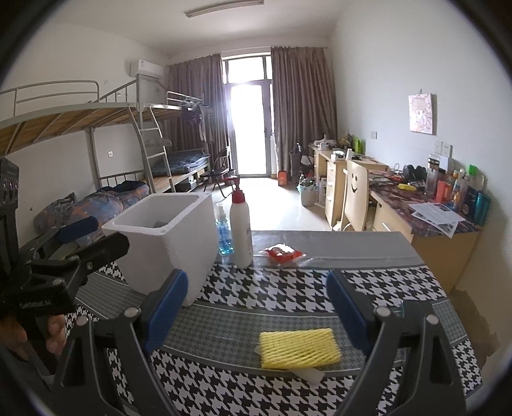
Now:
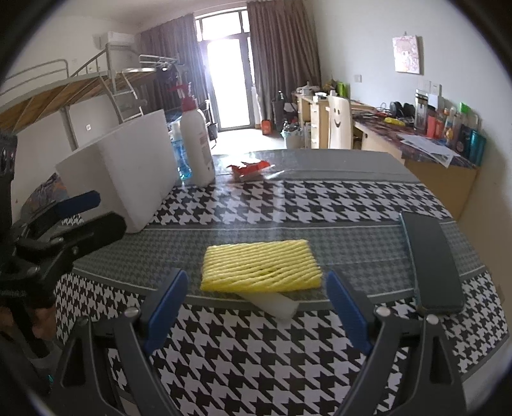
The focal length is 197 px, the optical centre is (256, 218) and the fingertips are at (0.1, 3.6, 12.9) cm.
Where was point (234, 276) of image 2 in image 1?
[285, 358]
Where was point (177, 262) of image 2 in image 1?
[232, 340]
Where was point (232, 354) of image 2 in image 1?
[280, 405]
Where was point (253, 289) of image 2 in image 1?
[298, 366]
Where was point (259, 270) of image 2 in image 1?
[300, 353]
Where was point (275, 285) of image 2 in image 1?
[312, 363]
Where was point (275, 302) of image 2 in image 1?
[309, 373]
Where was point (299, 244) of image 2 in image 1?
[326, 332]
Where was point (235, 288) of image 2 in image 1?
[286, 366]
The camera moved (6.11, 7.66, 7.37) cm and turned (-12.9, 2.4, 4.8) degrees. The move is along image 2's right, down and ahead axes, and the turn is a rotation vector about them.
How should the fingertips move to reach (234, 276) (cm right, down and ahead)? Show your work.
Match in image 1: (285, 358)
Lens distortion: too large to triangulate
Depth ≈ 16.9 cm
Right of the camera = (x - centre x) × depth / focal length = (234 - 256) × 16.9 / 197 = -1.9 cm
Down from the camera = (y - centre y) × depth / focal length = (276 - 218) × 16.9 / 197 = 5.0 cm
Offset = (right, down, depth) - fingertips = (-1.9, 5.0, 16.9) - (0.1, 3.6, 12.9) = (-2.0, 1.4, 4.0) cm
Between the fingers? no
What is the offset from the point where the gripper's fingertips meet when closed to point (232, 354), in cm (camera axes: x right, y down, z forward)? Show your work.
Match in image 1: (280, 405)
Lens distortion: too large to triangulate
Depth ≈ 13.7 cm
Right of the camera ≈ -2.0 cm
Down from the camera ≈ 11.6 cm
Offset = (right, down, depth) - fingertips = (-2.0, 11.6, 13.7) - (0.1, 3.6, 12.9) = (-2.1, 8.0, 0.8) cm
Between the fingers? no
